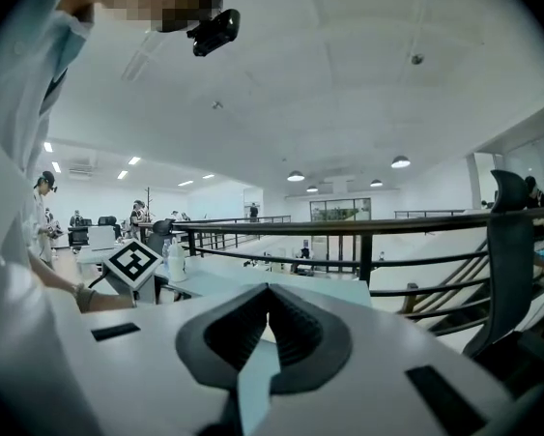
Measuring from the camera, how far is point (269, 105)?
9.862ft

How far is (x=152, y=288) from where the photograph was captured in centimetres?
15.6

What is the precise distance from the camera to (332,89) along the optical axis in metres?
2.398

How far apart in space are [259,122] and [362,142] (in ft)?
11.903

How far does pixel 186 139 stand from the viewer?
2.685m

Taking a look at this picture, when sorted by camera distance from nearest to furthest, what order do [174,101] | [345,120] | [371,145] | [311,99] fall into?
[174,101], [311,99], [345,120], [371,145]

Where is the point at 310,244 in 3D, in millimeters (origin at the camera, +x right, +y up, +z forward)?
(2217, -1505, 8192)

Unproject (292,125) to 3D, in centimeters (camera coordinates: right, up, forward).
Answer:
(60.2, 269.9, 378.7)

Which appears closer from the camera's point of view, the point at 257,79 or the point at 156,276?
the point at 156,276

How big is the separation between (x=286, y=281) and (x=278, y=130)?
14.736 ft

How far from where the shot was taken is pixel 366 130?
3672mm

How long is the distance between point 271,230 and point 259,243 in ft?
15.342

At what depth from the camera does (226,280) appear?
0.694m

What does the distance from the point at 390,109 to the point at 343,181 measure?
3.835m

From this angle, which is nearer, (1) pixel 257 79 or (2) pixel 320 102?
(1) pixel 257 79

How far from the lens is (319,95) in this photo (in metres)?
2.619

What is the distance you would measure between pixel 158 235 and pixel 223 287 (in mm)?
1100

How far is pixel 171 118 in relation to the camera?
227.5cm

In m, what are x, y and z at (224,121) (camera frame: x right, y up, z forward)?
(-1.267, 2.592, 3.362)

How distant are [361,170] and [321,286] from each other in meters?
7.081

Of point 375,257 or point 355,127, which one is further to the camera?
point 375,257

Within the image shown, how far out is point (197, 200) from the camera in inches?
265.70

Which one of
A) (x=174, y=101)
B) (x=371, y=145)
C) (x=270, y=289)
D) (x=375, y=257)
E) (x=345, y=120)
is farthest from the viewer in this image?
(x=375, y=257)
